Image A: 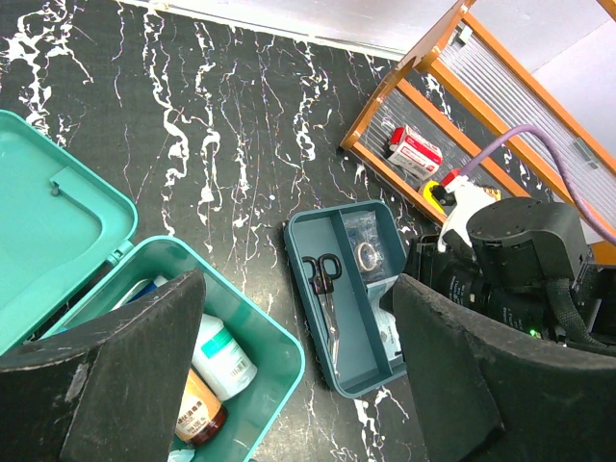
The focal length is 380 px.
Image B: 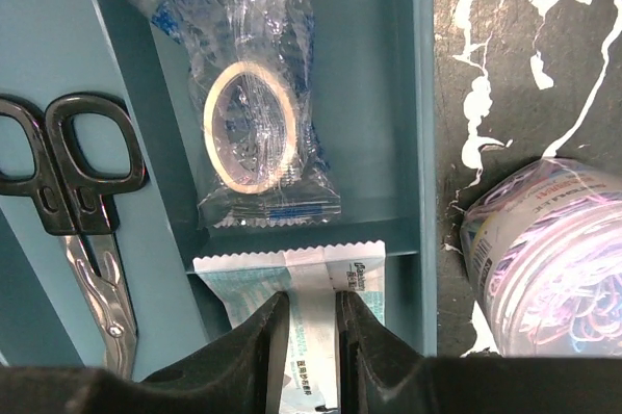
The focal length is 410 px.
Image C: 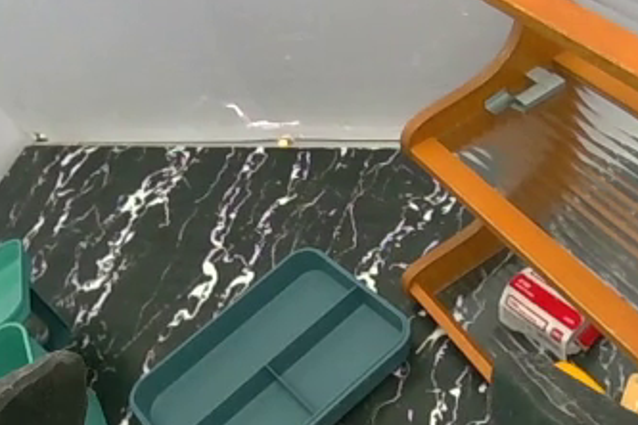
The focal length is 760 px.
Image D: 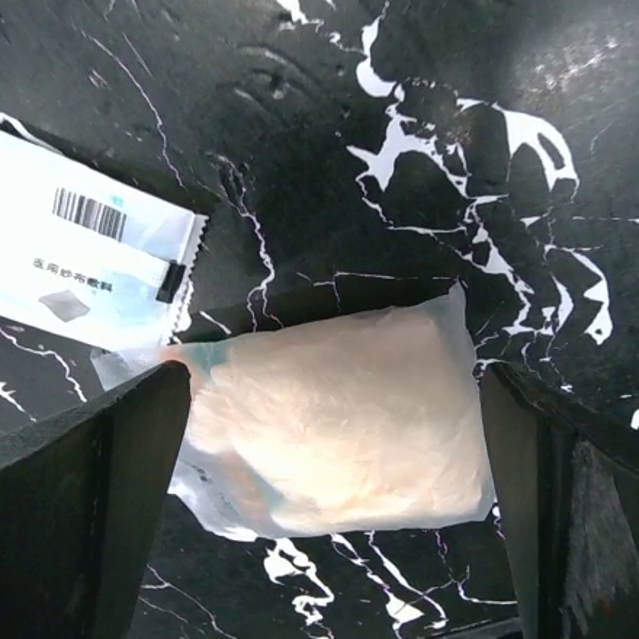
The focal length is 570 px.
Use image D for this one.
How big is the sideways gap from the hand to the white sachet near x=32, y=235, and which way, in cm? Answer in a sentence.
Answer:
That's 8.4 centimetres left.
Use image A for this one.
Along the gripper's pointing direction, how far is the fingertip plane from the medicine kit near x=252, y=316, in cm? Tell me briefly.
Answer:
6.2 centimetres more.
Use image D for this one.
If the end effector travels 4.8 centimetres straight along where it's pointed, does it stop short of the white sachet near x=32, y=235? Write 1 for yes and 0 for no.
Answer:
0
